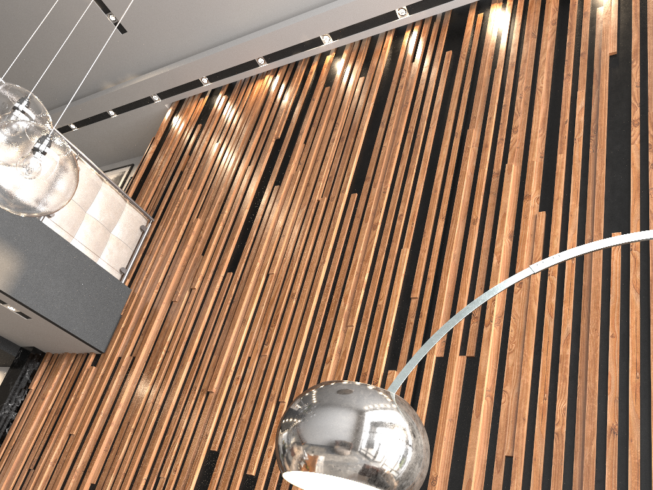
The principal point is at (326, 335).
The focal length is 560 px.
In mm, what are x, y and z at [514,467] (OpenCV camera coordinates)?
(854, 600, 2538)

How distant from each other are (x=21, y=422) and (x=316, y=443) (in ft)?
14.3

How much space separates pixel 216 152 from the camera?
524 centimetres

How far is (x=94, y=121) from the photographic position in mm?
6766

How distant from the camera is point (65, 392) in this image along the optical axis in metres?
4.52

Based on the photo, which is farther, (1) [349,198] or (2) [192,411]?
(1) [349,198]

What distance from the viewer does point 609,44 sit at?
356 cm

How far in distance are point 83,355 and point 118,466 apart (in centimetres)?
125

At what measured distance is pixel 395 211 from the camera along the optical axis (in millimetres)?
3757

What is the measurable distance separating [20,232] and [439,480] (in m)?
3.30

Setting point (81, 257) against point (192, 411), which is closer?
point (192, 411)

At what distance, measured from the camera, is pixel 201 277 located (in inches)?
173

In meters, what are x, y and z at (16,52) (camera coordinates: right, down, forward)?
(-3.52, -3.22, 6.35)

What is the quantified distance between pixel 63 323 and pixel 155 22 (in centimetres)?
332

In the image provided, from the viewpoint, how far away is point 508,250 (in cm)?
316

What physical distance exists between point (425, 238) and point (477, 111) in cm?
110

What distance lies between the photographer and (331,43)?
5.05m

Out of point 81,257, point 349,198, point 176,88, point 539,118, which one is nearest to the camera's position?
point 539,118

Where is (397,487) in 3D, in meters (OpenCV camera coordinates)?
(0.13, 0.28, 1.03)

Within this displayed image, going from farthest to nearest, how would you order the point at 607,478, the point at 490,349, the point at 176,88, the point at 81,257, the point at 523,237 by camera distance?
1. the point at 176,88
2. the point at 81,257
3. the point at 523,237
4. the point at 490,349
5. the point at 607,478

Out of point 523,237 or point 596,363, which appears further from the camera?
point 523,237

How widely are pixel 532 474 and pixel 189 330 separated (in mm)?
2630

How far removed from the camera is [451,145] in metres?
3.82
